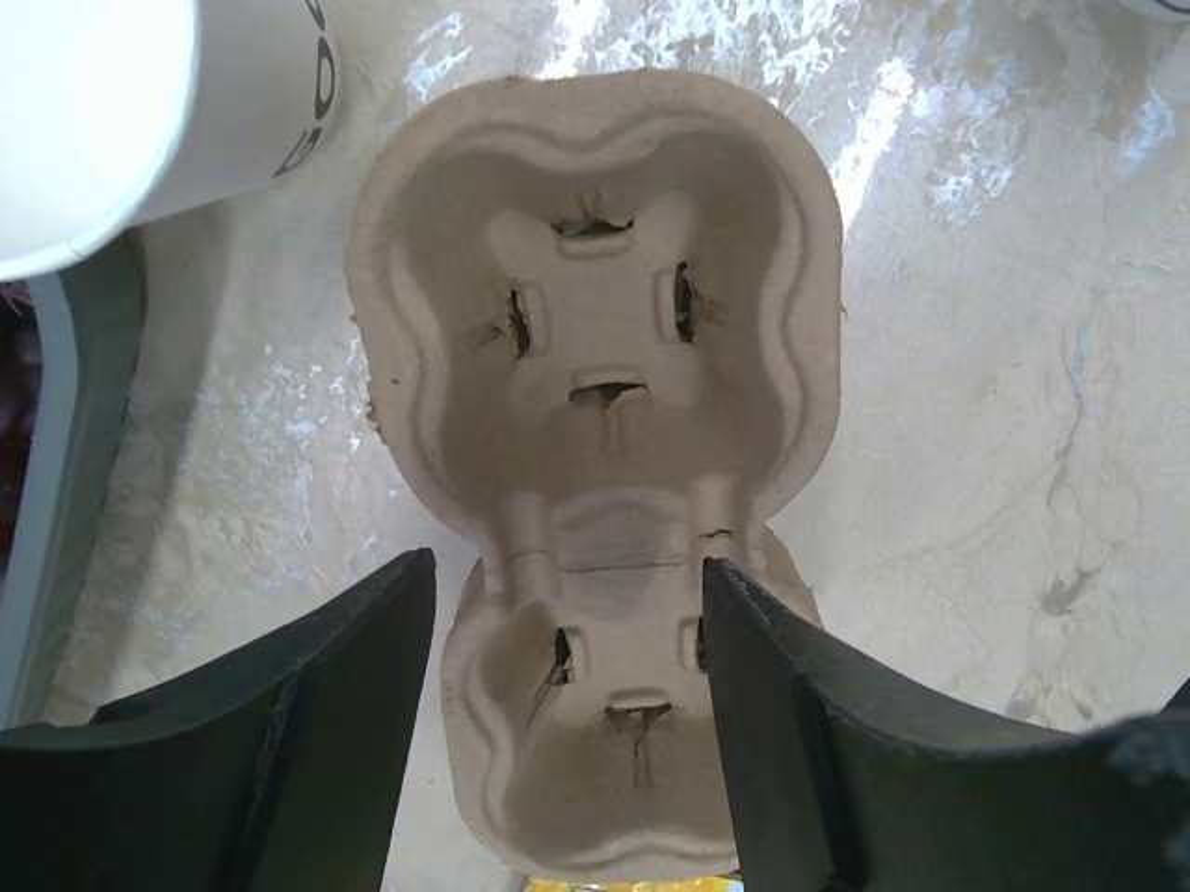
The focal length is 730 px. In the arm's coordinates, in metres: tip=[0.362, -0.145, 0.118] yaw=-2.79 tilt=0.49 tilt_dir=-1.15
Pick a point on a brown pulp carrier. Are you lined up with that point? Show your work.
Brown pulp carrier: at (595, 370)
Going straight down, the gripper lands at: (577, 502)
Offset right in the image ≈ 0.003 m
Offset up in the image ≈ 0.026 m
Image right, in the arm's axes = (cos(yaw), sin(yaw)) = (cos(-2.79), sin(-2.79)) = (-0.939, -0.344)
Image up, in the arm's axes = (-sin(yaw), cos(yaw)) = (0.344, -0.939)
Move = offset right * image right + offset up * image up = 0.003 * (-0.939, -0.344) + 0.026 * (0.344, -0.939) = (0.006, -0.025) m
New position = tip + move = (0.362, -0.145) + (0.006, -0.025) = (0.368, -0.170) m
Length of the move = sqrt(0.006^2 + (-0.025)^2) = 0.026 m
Lined up (within 0.02 m)? 0.026 >= 0.02, so no
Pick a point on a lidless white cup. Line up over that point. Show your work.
Lidless white cup: at (112, 112)
Going straight down, the gripper lands at: (577, 502)
Offset right in the image ≈ -0.072 m
Offset up in the image ≈ 0.085 m
Image right, in the arm's axes = (cos(yaw), sin(yaw)) = (cos(-2.79), sin(-2.79)) = (-0.939, -0.344)
Image up, in the arm's axes = (-sin(yaw), cos(yaw)) = (0.344, -0.939)
Move = offset right * image right + offset up * image up = -0.072 * (-0.939, -0.344) + 0.085 * (0.344, -0.939) = (0.097, -0.055) m
New position = tip + move = (0.362, -0.145) + (0.097, -0.055) = (0.459, -0.200) m
Length of the move = sqrt(0.097^2 + (-0.055)^2) = 0.112 m
Lined up before the move (within 0.02 m)? 0.112 >= 0.02, so no
